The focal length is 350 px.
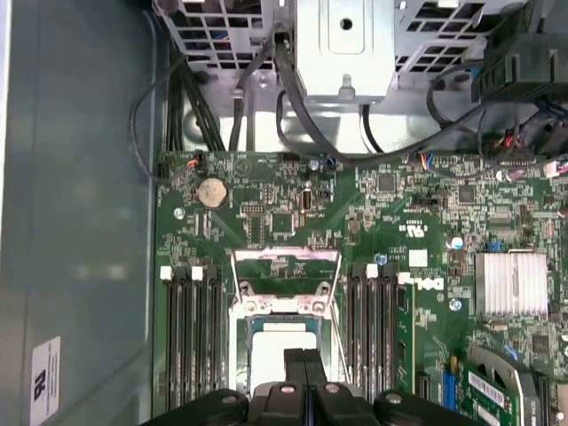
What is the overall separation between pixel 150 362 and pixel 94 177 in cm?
13.8

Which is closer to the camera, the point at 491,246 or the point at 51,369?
the point at 51,369

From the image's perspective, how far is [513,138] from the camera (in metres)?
0.238

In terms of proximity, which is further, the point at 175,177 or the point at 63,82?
the point at 175,177

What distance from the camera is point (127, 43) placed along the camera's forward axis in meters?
0.205

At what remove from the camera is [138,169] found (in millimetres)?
222

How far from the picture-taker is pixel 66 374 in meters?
0.147

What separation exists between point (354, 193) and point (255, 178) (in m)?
0.071

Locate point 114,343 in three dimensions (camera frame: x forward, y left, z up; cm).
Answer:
(19.1, 9.2, -6.9)

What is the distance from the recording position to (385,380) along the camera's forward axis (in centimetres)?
24.0

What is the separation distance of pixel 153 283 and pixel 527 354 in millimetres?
267

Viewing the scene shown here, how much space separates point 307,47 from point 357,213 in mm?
119

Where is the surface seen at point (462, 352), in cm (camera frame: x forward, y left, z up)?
(24.5, -12.7, -9.5)

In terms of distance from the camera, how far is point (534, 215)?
251 millimetres

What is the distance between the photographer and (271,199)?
248 mm

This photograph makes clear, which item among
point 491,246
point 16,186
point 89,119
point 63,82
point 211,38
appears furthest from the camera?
point 491,246

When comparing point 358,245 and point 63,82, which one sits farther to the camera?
point 358,245

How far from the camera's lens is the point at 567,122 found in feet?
0.772

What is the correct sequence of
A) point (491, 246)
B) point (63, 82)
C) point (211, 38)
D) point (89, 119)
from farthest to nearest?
point (491, 246) → point (211, 38) → point (89, 119) → point (63, 82)

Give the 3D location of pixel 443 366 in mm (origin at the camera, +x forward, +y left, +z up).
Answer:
(245, -113, -105)

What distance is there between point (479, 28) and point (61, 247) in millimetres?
247

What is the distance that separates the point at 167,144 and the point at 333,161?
0.124 meters

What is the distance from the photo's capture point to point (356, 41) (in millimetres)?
171
